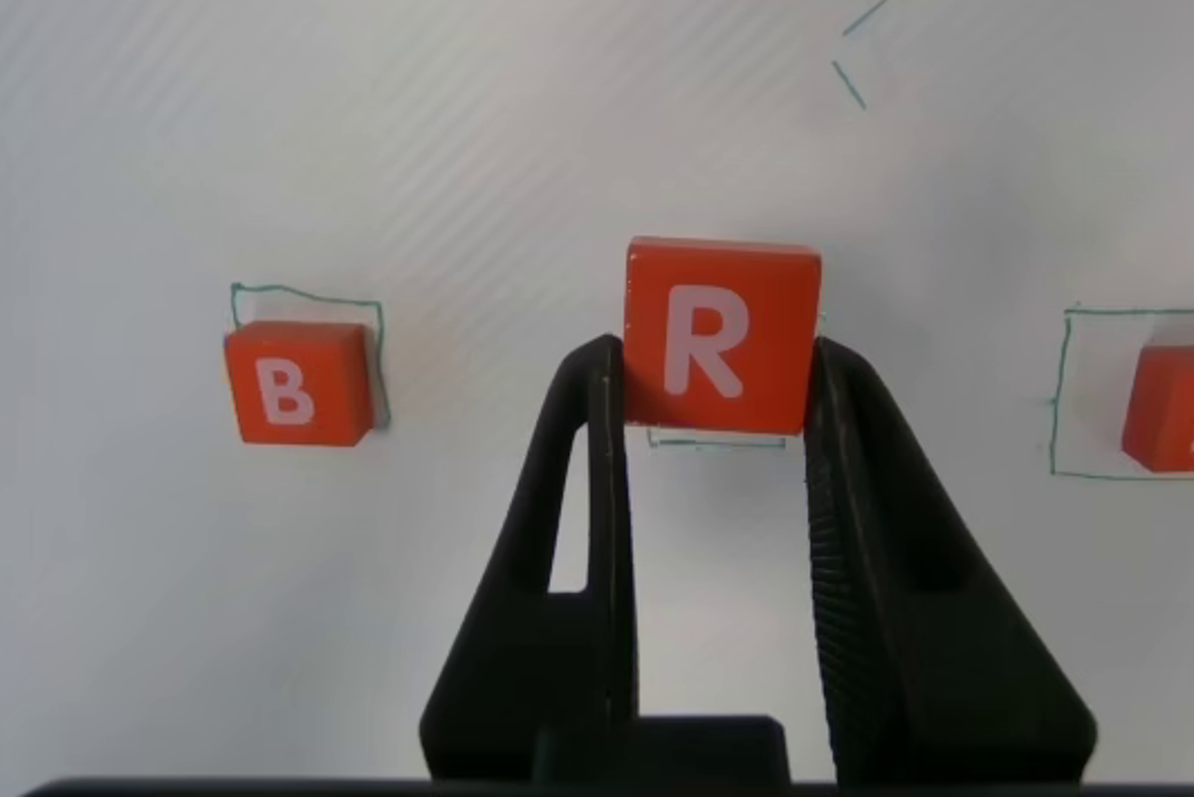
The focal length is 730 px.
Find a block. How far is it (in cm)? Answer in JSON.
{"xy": [721, 295], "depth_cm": 11.1}
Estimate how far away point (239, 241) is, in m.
0.183
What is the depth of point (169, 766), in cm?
25.0
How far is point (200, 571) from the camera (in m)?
0.220
